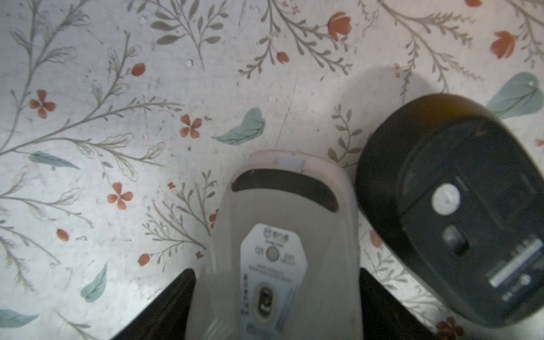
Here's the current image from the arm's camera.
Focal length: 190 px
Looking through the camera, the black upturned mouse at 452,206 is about 6.6cm away.
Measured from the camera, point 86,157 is 10.4cm away.
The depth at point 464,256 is 6.5cm.
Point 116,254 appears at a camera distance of 10.8cm.
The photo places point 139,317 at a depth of 6.4cm.
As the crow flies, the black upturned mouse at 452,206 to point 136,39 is 15.5cm.
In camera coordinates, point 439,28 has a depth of 8.9cm.
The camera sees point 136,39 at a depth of 9.7cm.
